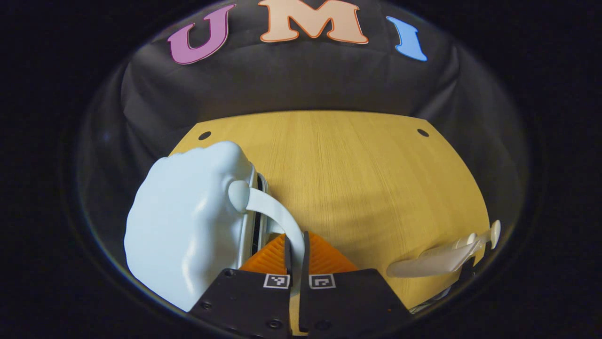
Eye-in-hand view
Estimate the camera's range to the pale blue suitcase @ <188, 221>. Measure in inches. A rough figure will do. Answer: 4 inches or so.
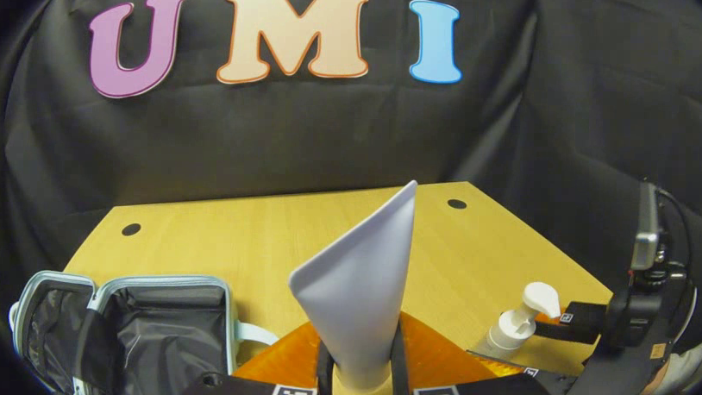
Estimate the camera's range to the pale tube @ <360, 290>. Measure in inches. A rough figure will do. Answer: 3 inches or so.
